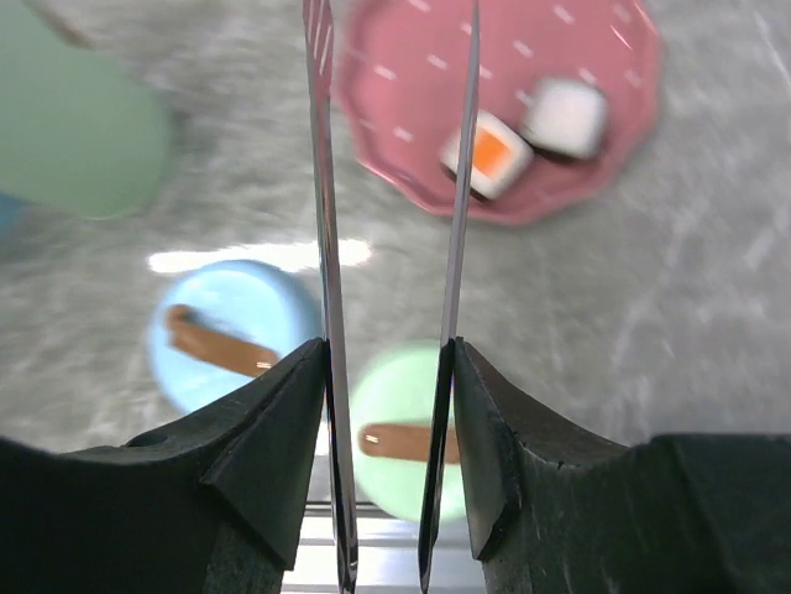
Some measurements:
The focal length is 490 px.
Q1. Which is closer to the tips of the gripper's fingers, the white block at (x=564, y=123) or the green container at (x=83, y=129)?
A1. white block

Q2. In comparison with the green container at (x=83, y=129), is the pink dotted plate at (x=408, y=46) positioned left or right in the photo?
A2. right

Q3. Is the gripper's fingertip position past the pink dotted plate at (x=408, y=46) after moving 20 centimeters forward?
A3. No.

